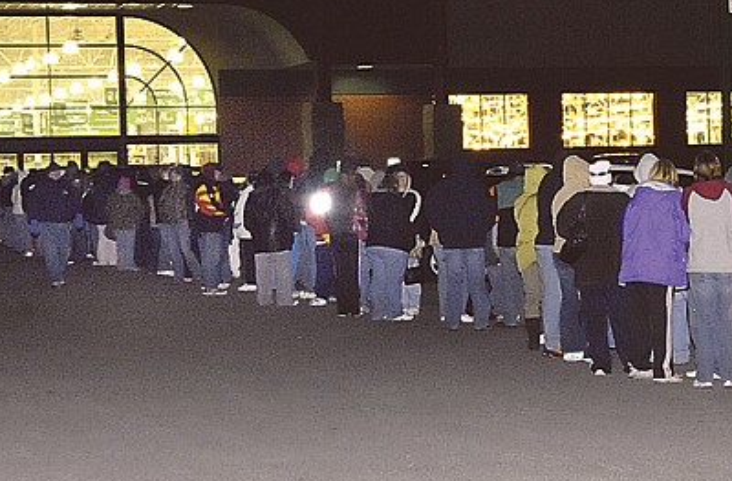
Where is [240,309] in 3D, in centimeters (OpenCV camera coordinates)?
(-150, 83, 2185)

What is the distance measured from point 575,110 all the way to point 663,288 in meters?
36.7

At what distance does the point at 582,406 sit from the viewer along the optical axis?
12956 millimetres

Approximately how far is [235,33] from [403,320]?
32.1m

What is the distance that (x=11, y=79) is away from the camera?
5259cm

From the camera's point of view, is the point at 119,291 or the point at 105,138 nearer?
the point at 119,291

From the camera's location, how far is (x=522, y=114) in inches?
1981

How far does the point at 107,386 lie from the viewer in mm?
14575

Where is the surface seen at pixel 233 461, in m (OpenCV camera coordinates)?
(-0.78, 1.30, 10.79)

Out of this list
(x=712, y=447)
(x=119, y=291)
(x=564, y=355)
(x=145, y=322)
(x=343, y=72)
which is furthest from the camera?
(x=343, y=72)

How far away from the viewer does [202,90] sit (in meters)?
54.1

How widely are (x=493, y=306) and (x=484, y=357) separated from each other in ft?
13.2

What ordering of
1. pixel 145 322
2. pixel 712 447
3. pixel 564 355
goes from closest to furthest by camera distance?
pixel 712 447
pixel 564 355
pixel 145 322

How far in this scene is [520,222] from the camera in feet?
55.8

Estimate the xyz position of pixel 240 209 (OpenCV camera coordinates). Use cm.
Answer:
(-167, -41, 2437)

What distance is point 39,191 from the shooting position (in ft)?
89.0

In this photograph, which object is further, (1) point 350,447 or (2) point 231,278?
(2) point 231,278

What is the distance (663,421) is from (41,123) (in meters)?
42.6

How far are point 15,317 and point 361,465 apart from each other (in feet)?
37.6

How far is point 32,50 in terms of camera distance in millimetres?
52639

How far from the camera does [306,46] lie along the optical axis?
47.6 meters

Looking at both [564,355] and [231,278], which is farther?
[231,278]

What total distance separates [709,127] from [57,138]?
18669 mm
